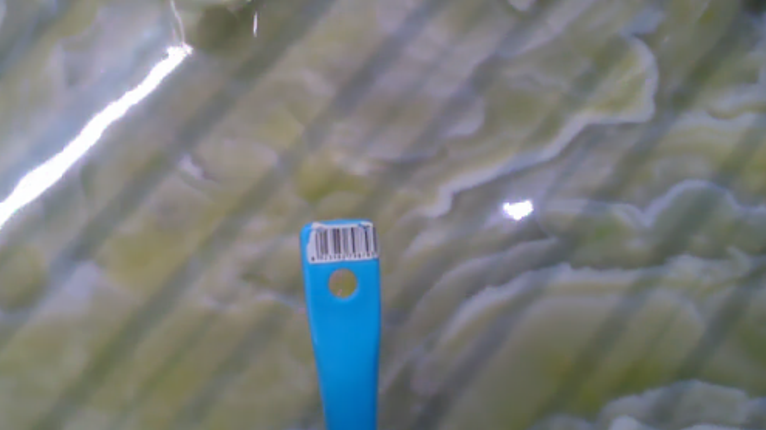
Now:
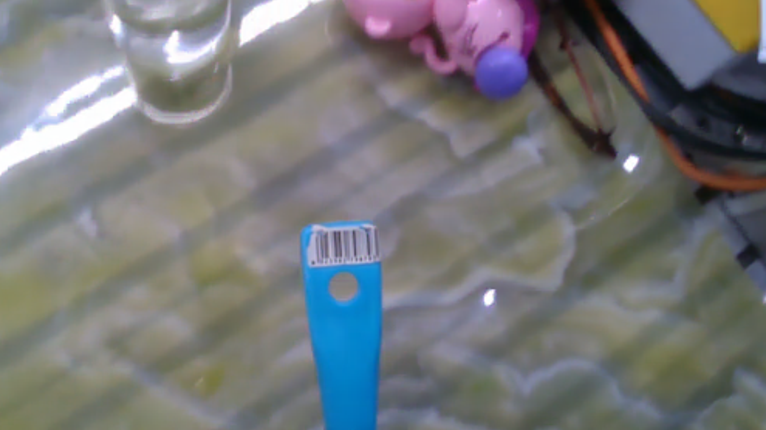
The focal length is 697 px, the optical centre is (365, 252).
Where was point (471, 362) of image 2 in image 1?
[587, 210]
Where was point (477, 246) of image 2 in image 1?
[563, 95]
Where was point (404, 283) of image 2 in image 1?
[502, 150]
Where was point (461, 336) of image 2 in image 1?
[572, 186]
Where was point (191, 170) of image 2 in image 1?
[270, 93]
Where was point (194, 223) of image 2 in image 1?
[288, 143]
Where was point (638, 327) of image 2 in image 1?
[738, 133]
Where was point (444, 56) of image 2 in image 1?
out of view
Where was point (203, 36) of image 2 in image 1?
out of view
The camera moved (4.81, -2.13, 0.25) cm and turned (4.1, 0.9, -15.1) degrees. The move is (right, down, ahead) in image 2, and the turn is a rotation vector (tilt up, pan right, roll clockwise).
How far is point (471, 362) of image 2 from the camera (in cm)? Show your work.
Match in image 1: (587, 210)
Lens distortion: small
With the camera's turn undone = (587, 210) rotated by (-4.1, -0.9, 15.1) degrees = (572, 317)
Disparity in x = 572 − 471 = 101 px
Pixels from centre = 572 − 365 = 207 px
Depth = (focal length × move right − pixels from centre × move ahead) ÷ disparity = (697 × 4.81 − 207 × 0.25) ÷ 101 = (3352.57 − 51.75) ÷ 101 = 3300.82 ÷ 101 = 32.7 cm
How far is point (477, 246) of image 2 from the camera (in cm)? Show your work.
Match in image 1: (563, 95)
Lens distortion: small
With the camera's turn undone = (563, 95) rotated by (-4.1, -0.9, 15.1) degrees = (576, 201)
Disparity in x = 576 − 477 = 99 px
Pixels from centre = 576 − 365 = 211 px
Depth = (focal length × move right − pixels from centre × move ahead) ÷ disparity = (697 × 4.81 − 211 × 0.25) ÷ 99 = (3352.57 − 52.75) ÷ 99 = 3299.82 ÷ 99 = 33.3 cm
